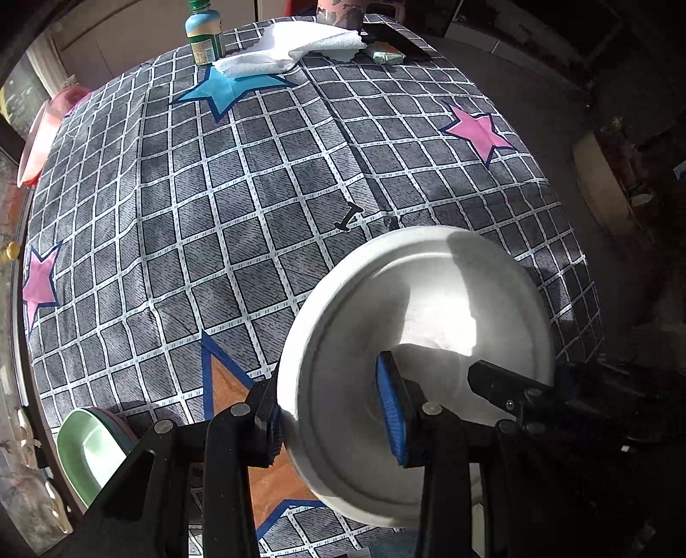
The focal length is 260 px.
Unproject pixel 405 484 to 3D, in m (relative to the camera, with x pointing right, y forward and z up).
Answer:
(0.033, 0.098, -0.093)

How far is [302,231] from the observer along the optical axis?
0.223 meters

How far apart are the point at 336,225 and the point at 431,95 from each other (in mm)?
271

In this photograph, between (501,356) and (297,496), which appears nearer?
(501,356)

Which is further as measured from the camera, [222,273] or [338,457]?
[222,273]

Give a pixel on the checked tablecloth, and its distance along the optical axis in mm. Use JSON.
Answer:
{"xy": [215, 215], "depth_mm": 216}

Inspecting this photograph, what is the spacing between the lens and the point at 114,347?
0.583ft

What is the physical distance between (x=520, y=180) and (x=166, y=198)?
1.412ft

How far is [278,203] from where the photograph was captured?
0.736 feet

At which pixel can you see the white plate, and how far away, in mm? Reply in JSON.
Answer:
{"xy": [412, 326], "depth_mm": 130}

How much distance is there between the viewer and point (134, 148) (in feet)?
0.696

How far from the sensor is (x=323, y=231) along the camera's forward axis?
0.736ft

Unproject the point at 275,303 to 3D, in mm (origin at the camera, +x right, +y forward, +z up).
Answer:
(-49, 208, -10)

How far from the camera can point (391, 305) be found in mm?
123

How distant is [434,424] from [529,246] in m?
0.293

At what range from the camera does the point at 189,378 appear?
0.602ft

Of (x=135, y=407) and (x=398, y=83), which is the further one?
(x=398, y=83)

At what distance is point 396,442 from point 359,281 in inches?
2.53

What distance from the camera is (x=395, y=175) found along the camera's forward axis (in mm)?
245
